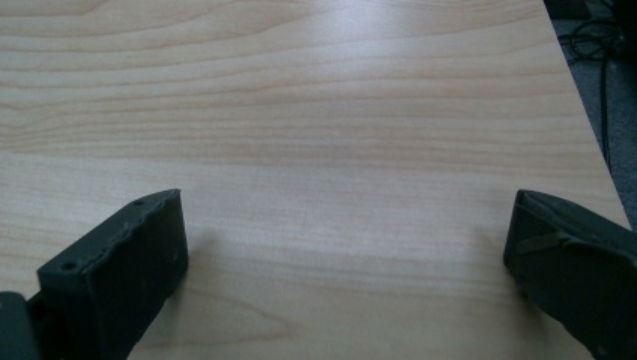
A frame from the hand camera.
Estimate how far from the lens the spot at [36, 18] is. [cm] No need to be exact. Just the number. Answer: 14
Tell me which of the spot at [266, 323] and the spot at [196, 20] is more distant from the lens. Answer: spot at [196, 20]
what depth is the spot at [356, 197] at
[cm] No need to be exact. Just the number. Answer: 11
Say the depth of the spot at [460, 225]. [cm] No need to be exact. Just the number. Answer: 10
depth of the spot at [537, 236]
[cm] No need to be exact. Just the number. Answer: 7
